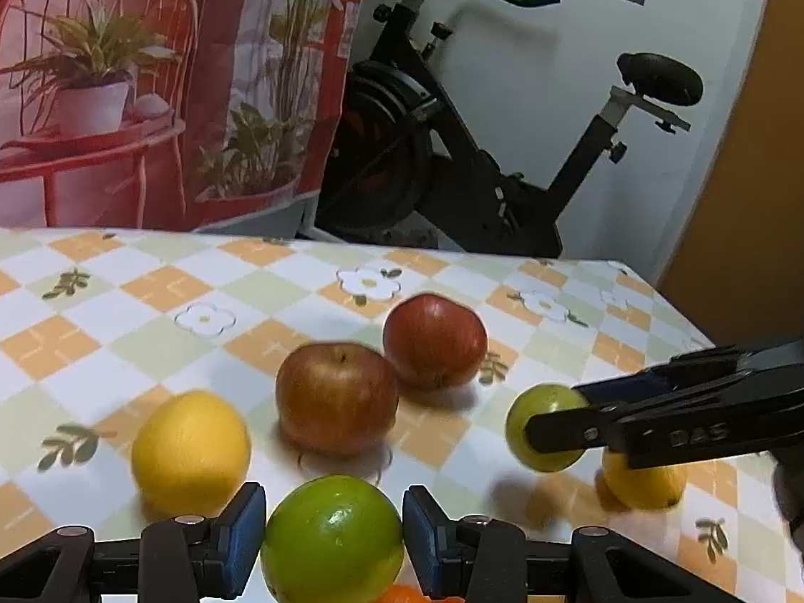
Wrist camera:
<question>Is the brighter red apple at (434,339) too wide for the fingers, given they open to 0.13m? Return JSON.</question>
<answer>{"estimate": false}</answer>
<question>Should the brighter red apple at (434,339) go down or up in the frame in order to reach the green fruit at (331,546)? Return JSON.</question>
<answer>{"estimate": "down"}</answer>
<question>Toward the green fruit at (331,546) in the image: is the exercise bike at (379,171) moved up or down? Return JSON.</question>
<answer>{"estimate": "down"}</answer>
